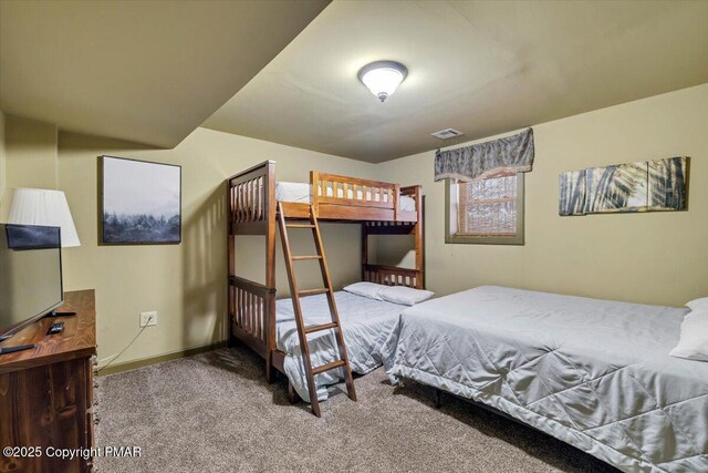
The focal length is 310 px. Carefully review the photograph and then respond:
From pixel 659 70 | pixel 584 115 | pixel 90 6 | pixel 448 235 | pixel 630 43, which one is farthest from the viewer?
pixel 448 235

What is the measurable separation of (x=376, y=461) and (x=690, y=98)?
10.8ft

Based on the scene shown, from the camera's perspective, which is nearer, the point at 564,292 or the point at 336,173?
the point at 564,292

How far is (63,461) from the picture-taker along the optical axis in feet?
3.43

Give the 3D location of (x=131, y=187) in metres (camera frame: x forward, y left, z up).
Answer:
(2.72, 1.95, 0.43)

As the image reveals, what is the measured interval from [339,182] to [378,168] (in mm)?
1835

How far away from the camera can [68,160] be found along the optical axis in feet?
8.08

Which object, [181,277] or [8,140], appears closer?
[8,140]

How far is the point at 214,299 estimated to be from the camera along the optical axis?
3205mm

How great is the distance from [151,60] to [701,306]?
328 centimetres

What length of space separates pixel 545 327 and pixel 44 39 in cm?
282

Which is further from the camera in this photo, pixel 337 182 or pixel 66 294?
pixel 337 182

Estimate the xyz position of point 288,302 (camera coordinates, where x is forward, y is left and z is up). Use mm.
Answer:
(3273, 692, -698)

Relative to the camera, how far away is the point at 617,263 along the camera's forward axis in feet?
8.72

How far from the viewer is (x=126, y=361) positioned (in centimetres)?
272

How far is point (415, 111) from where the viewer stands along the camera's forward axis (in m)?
2.69

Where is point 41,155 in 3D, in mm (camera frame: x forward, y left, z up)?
(2238, 2248, 581)

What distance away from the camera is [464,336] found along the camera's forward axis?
1994 mm

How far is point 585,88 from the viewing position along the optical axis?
227cm

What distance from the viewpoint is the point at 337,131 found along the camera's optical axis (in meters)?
3.21

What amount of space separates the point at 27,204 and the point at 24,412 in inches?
57.5

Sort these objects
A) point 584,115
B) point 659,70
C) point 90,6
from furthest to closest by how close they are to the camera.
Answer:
point 584,115
point 659,70
point 90,6

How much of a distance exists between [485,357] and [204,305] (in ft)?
8.60
